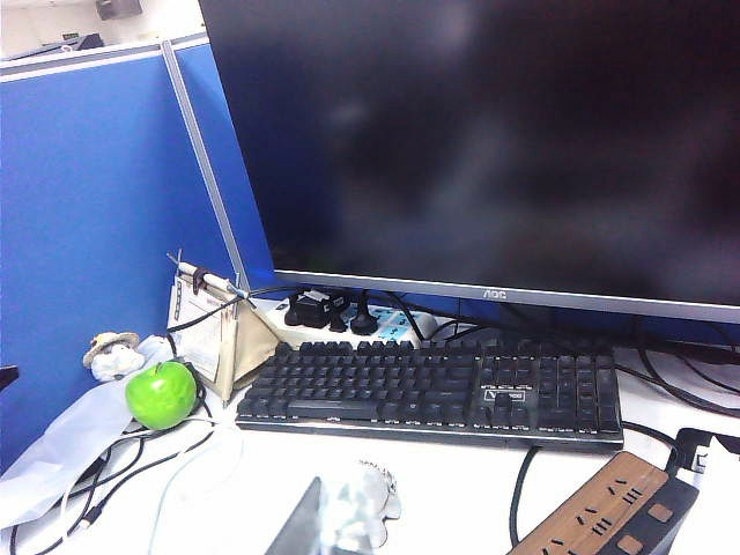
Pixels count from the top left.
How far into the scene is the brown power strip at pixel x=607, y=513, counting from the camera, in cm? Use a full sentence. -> Relative to the camera, the brown power strip at pixel x=607, y=513 sits at a depth of 41.5 cm.
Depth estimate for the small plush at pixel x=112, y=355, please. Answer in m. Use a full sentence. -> The camera is separated from the small plush at pixel x=112, y=355 by 0.710 m.
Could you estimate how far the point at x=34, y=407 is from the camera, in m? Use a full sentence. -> From the lens, the point at x=34, y=407 is about 0.677 m away.
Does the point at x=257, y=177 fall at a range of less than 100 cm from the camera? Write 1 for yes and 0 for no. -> 1
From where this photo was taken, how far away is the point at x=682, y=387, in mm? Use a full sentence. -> Seen from the camera, the point at x=682, y=387 lies at a depth of 570 mm.
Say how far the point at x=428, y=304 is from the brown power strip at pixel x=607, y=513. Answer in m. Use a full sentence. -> The point at x=428, y=304 and the brown power strip at pixel x=607, y=513 are 0.400 m apart.
